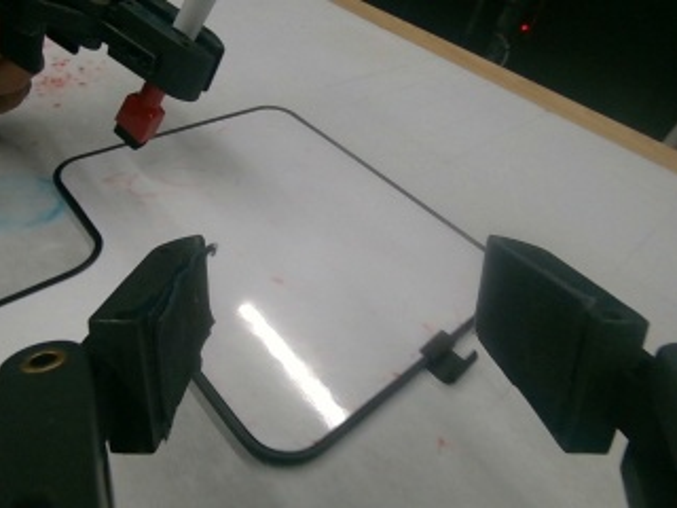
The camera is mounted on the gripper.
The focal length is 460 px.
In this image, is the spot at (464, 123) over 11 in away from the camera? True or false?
True.
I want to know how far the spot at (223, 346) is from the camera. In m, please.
0.178 m.
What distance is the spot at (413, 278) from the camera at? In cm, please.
22.4 cm.
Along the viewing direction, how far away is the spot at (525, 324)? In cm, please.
8.9 cm.
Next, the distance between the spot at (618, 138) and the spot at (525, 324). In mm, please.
410 mm.
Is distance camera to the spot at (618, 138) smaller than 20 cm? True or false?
False.
